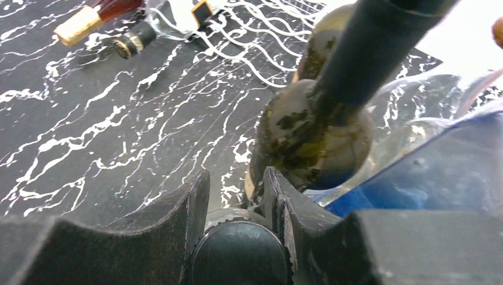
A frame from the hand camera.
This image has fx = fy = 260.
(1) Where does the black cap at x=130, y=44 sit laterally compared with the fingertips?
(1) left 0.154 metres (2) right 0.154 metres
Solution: 1
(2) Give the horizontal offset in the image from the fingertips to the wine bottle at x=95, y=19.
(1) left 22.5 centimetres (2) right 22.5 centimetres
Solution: 1
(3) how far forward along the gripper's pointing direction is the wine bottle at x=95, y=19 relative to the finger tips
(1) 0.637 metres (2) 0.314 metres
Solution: 2
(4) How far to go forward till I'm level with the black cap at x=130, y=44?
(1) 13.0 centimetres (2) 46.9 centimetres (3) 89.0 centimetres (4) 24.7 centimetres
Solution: 4
